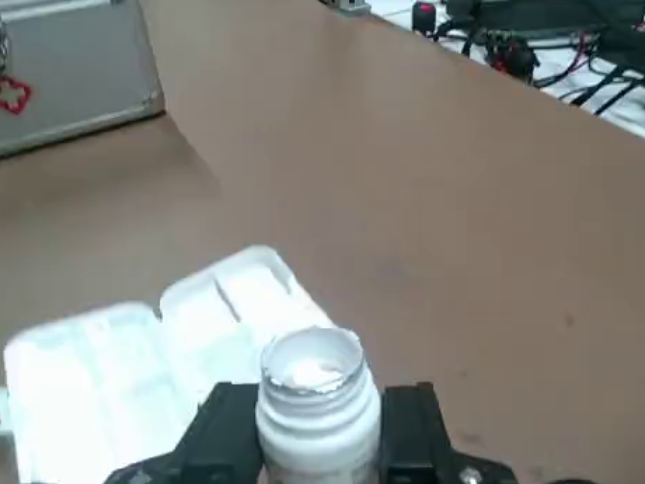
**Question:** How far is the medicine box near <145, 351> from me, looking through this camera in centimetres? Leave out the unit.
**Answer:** 30

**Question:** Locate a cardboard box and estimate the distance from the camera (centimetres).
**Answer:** can't see any cardboard box

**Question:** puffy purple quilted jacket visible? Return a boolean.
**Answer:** false

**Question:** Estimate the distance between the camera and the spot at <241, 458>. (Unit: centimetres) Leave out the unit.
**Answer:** 12

